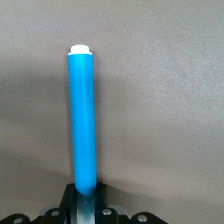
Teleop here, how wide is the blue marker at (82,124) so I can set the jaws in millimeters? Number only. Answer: 15
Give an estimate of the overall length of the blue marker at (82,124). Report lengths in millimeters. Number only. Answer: 97
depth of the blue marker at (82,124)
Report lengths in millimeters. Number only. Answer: 133
